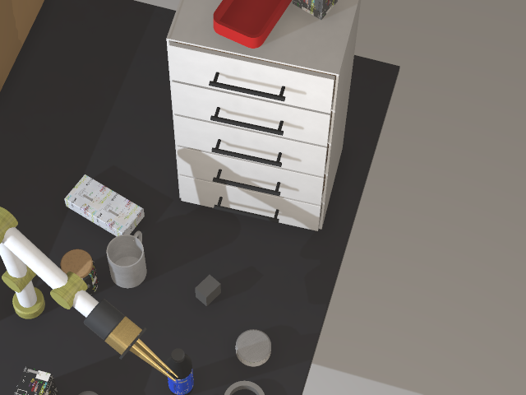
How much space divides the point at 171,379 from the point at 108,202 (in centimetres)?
53.1

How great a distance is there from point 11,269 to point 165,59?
0.853 meters

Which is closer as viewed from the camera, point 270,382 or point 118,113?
point 270,382

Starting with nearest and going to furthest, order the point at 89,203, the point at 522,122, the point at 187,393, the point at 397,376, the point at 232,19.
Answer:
the point at 232,19 < the point at 187,393 < the point at 89,203 < the point at 397,376 < the point at 522,122

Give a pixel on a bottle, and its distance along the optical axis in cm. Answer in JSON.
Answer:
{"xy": [182, 372], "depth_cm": 294.2}

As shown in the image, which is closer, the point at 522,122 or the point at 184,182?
the point at 184,182

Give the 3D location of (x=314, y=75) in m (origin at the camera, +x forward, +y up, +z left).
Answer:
(2.713, 0.255, -0.107)

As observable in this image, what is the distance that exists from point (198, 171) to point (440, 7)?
191.6cm

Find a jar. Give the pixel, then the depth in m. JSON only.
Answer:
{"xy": [81, 267], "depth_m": 3.096}

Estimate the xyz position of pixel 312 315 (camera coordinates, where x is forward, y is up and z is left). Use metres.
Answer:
(3.171, -0.288, -0.122)

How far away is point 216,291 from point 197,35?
0.708 m

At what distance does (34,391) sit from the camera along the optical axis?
9.621ft

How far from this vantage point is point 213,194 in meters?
3.250

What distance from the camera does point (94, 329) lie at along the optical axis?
9.403 ft

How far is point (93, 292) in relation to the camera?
10.442 ft

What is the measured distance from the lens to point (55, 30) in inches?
141.37

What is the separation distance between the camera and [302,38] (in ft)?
9.029

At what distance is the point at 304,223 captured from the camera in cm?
326.2

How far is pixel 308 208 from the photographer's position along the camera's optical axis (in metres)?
3.193
